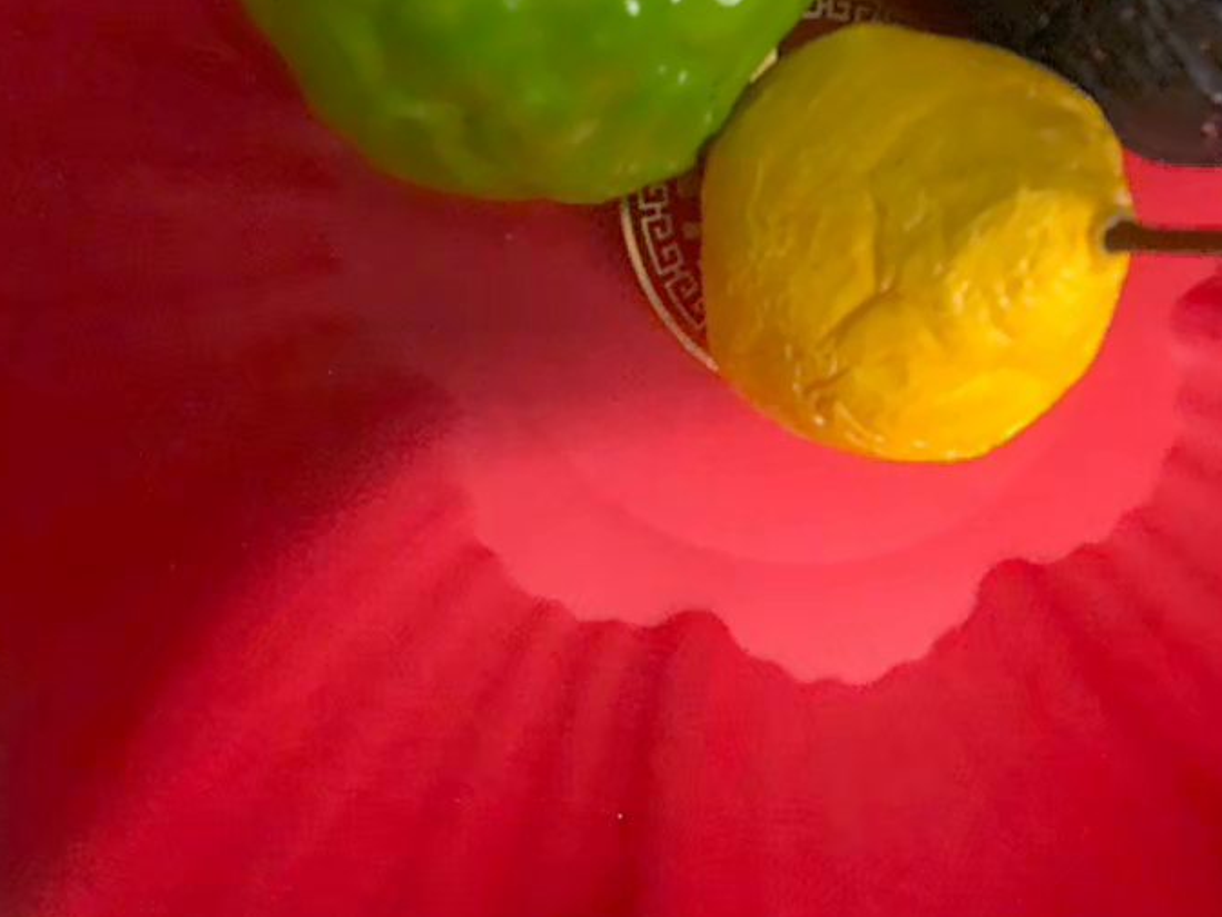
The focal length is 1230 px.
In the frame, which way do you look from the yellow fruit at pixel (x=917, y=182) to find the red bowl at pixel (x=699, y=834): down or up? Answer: down
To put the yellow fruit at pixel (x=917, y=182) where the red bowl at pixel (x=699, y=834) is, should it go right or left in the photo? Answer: left
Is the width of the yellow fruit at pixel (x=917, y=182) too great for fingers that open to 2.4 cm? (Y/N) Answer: Y
